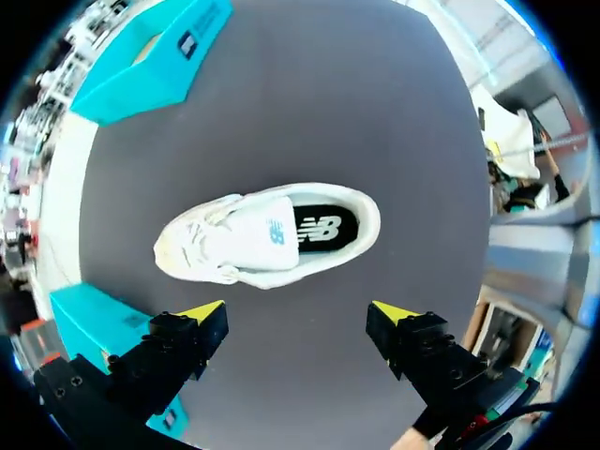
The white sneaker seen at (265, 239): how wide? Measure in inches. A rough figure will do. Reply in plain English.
Edge to edge, the white sneaker seen at (265, 239) spans 3in.

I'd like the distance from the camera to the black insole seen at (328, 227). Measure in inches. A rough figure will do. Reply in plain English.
The distance from the camera to the black insole seen at (328, 227) is 9in.

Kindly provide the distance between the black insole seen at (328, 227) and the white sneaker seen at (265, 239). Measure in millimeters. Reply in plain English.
The distance separating the black insole seen at (328, 227) and the white sneaker seen at (265, 239) is roughly 83mm.

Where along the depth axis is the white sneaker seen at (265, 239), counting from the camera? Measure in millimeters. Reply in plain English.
The camera is separated from the white sneaker seen at (265, 239) by 180mm.

